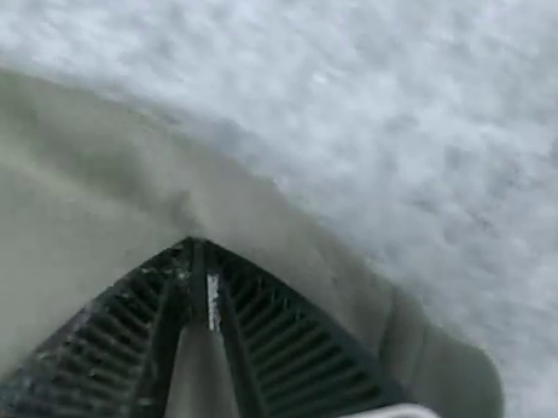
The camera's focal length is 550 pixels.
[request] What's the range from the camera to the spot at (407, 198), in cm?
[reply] 12.9 cm
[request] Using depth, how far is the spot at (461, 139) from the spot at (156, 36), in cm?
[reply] 7.1 cm
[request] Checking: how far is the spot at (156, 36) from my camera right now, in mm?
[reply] 111 mm
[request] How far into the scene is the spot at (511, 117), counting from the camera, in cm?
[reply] 12.6 cm
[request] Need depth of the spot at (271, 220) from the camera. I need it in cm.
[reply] 12.6 cm
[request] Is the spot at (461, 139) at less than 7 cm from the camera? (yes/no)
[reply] no
